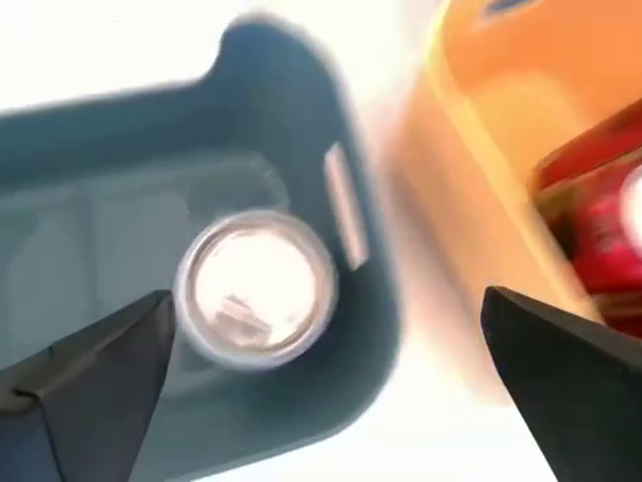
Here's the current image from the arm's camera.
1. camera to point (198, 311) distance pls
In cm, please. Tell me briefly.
Maybe 15.7 centimeters.
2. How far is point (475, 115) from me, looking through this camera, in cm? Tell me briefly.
Approximately 33.4 centimeters.
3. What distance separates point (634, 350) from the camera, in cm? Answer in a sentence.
That's 7.9 centimeters.
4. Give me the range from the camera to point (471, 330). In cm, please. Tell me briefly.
Estimated at 30.6 centimeters.
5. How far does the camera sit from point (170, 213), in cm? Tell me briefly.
28.9 centimeters, roughly.
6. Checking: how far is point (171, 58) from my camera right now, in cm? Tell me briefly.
31.2 centimeters, roughly.
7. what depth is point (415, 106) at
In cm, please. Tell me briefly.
25.3 centimeters or so.
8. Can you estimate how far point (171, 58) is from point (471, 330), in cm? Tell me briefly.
About 29.0 centimeters, straight-line.
